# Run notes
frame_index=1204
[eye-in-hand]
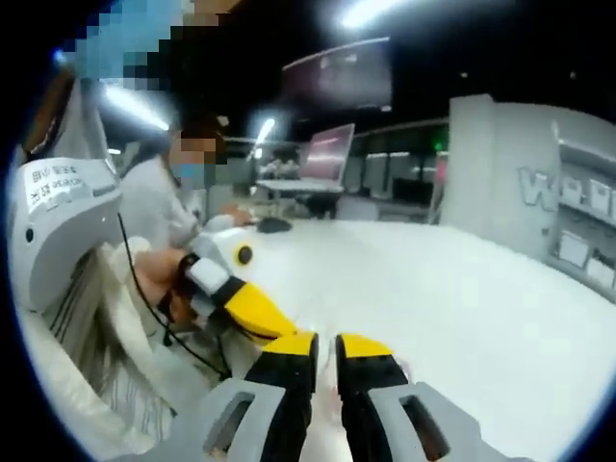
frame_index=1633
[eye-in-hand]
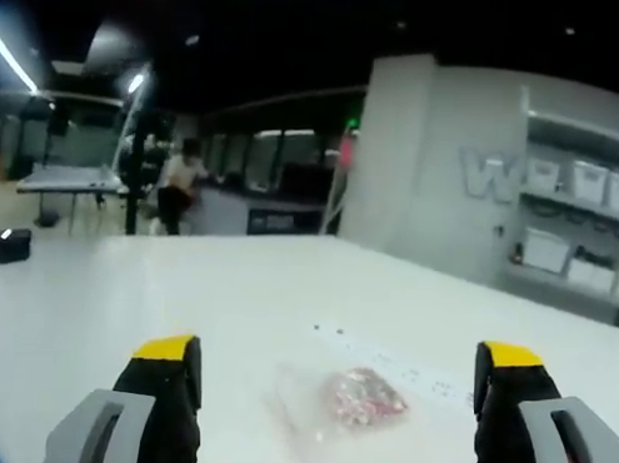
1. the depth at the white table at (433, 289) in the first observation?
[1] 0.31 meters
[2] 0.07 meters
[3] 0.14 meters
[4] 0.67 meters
1
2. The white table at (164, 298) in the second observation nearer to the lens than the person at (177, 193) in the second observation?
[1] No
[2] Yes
2
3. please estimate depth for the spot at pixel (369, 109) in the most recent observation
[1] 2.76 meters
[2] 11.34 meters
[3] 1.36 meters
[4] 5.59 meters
1
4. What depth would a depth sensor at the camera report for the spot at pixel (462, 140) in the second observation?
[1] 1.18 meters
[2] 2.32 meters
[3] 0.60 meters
2
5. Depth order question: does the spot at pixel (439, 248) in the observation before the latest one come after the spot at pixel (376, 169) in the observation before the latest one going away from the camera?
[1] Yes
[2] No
2
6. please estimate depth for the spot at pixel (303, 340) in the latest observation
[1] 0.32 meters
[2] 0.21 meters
1
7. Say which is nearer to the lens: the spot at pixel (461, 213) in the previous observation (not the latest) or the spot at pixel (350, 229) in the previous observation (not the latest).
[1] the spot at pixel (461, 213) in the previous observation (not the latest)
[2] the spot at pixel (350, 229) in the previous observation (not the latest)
2
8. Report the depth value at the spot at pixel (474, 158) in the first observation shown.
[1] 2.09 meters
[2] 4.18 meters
1
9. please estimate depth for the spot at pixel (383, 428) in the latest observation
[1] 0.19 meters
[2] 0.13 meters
1
